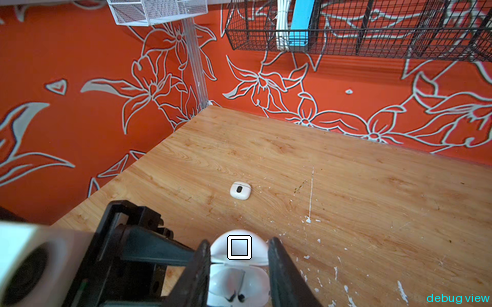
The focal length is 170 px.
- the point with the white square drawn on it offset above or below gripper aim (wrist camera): 2 cm down
